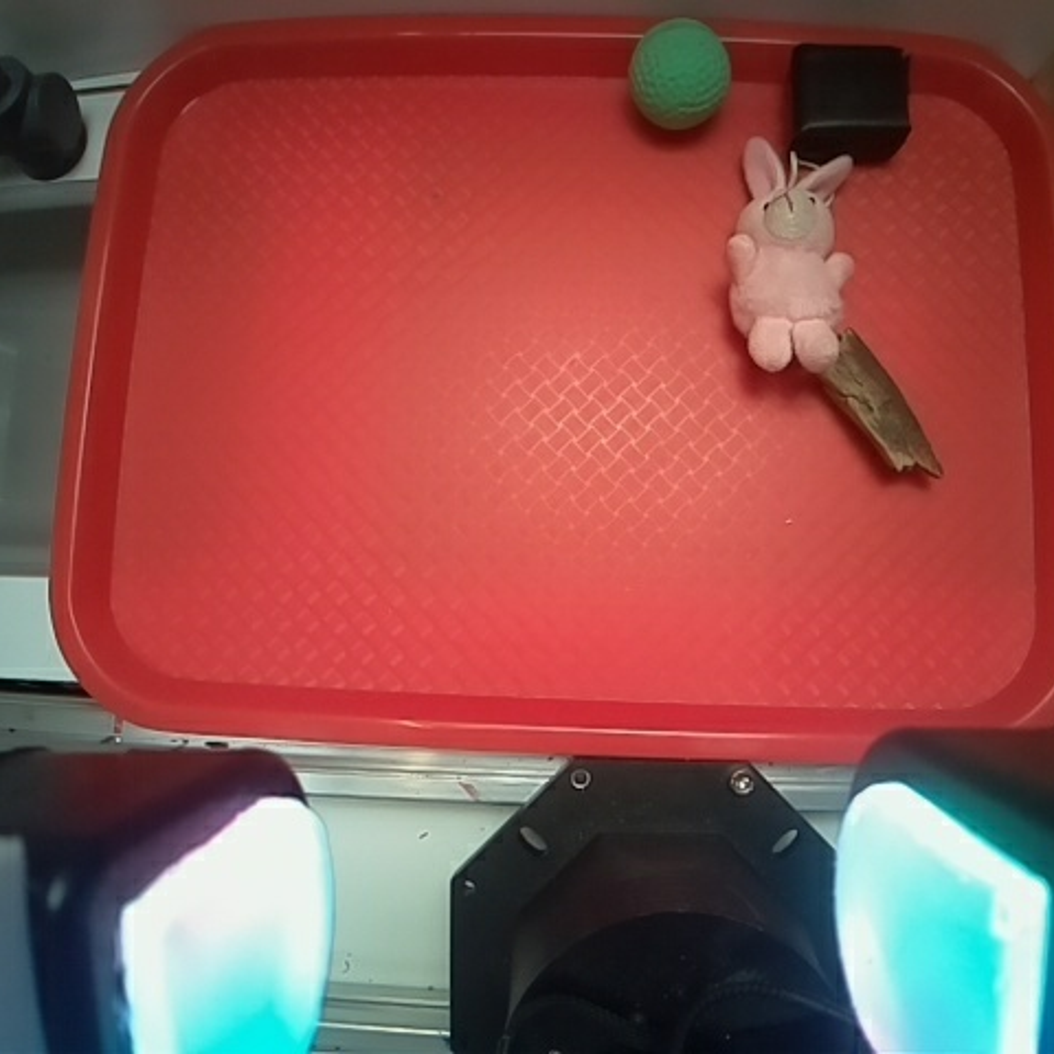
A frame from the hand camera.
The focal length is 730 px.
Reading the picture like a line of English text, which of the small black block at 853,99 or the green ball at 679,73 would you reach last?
The small black block.
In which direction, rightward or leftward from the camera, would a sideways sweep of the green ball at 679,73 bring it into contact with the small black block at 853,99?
Rightward.
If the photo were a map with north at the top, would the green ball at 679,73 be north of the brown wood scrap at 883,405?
Yes.
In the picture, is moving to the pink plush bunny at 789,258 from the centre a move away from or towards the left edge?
Away from.
